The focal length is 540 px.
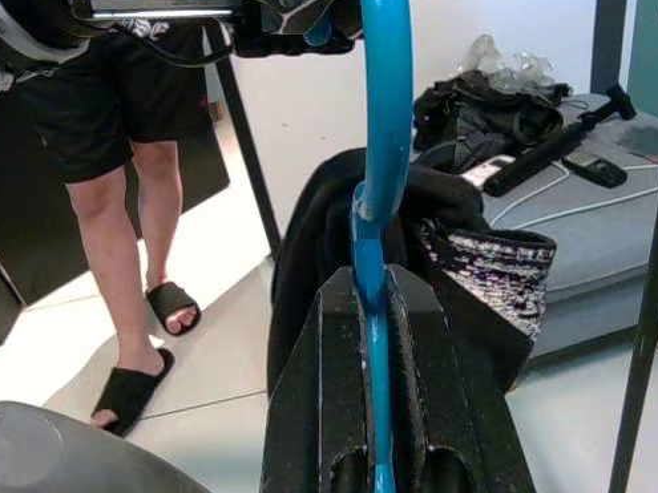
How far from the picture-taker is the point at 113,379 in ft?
3.975

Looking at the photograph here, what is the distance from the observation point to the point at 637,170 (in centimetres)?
87.6

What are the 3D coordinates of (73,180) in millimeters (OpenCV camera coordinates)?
(-557, -145, 1150)

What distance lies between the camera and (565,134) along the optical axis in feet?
3.073

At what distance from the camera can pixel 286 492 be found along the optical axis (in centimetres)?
6.5

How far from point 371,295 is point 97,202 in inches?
47.60

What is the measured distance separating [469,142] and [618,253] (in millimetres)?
310

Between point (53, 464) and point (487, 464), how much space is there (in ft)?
0.952

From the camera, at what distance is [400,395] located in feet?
0.259

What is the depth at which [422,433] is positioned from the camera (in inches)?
2.69

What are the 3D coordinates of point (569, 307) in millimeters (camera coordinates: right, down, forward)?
(364, 92, 818)

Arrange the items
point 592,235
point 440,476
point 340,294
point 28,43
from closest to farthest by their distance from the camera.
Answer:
1. point 440,476
2. point 340,294
3. point 28,43
4. point 592,235

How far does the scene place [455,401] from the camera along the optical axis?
7.1 cm

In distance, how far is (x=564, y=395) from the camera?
37.73 inches

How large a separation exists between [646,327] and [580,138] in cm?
52.5

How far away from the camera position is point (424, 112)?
985mm

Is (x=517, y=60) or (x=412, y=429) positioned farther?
(x=517, y=60)

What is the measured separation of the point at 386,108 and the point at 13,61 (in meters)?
0.248

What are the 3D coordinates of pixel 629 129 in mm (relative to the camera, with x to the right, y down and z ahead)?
(549, -214, 966)

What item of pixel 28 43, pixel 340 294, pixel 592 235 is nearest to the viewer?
pixel 340 294

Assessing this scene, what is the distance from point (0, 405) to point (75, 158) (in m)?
0.940

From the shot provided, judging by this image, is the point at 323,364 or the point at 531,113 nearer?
the point at 323,364
